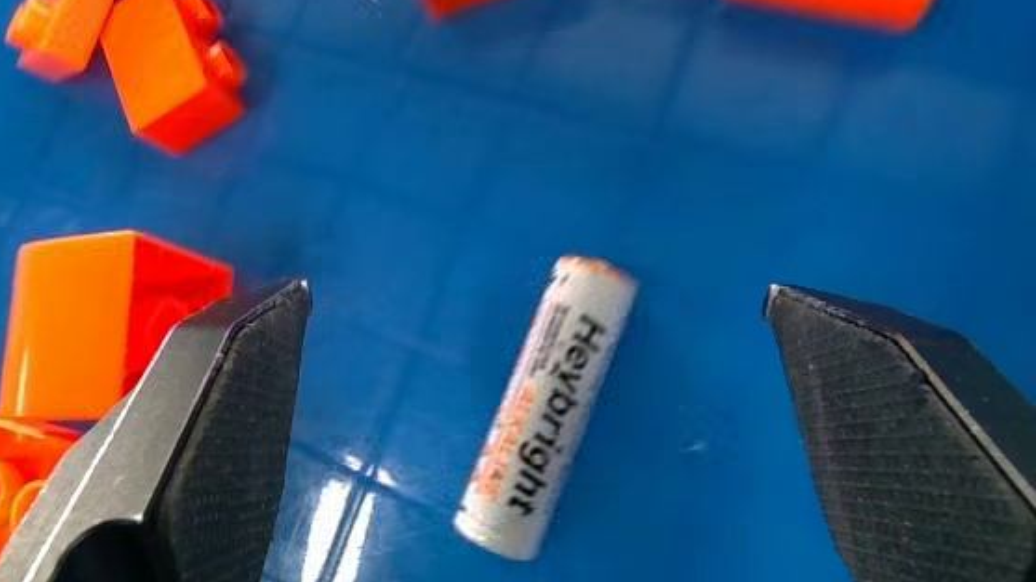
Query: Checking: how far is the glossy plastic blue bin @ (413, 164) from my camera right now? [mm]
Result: Roughly 147mm
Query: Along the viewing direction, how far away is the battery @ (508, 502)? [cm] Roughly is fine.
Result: Roughly 12cm
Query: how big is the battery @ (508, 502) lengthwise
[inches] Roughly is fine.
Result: Roughly 2in
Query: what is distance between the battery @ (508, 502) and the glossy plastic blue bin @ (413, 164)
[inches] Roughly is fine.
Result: Roughly 3in
